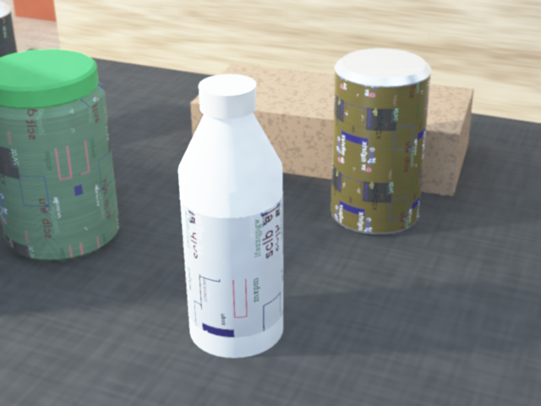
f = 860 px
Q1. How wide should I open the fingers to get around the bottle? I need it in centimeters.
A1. approximately 5.6cm

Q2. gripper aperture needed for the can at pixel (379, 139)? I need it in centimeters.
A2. approximately 6.4cm

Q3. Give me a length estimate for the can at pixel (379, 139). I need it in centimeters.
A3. approximately 13.3cm

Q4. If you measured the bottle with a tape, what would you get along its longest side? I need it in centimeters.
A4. approximately 16.6cm

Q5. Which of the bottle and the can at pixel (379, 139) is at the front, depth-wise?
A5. the bottle

